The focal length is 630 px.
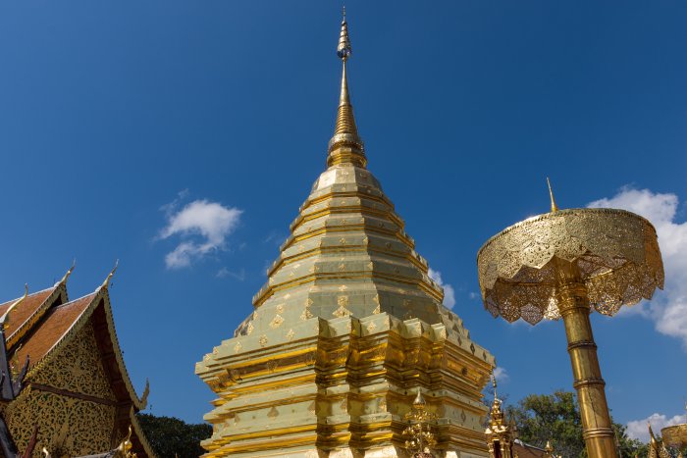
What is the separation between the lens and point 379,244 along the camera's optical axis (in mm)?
9508

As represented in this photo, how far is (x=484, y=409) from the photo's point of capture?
27.8ft

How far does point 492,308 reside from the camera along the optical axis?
7.43 metres

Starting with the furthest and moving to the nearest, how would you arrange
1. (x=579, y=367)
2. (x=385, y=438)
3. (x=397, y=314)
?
(x=397, y=314), (x=385, y=438), (x=579, y=367)

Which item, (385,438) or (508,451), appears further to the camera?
(385,438)

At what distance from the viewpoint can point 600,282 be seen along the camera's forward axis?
280 inches

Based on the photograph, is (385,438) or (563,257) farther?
(385,438)

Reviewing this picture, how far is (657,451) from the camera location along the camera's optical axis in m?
9.12

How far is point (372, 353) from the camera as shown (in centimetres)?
761

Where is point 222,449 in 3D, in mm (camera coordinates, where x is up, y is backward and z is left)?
(-2787, -7934, 1530)

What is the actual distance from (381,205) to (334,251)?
1580 mm

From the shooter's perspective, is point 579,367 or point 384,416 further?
point 384,416

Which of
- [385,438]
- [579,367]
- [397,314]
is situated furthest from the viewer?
[397,314]

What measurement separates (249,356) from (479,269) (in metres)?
3.27

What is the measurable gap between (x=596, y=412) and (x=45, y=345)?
871cm

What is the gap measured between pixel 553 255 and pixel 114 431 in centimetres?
828

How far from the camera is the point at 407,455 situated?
7.09m

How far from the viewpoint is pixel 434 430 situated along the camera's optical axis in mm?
7410

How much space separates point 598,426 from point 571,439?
24429 mm

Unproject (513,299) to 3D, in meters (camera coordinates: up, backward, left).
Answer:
(-0.82, -7.31, -1.98)

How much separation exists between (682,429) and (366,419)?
5.39m

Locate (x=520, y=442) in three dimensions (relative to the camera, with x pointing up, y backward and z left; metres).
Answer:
(-5.68, -16.69, -4.70)

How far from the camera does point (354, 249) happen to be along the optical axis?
9.38m
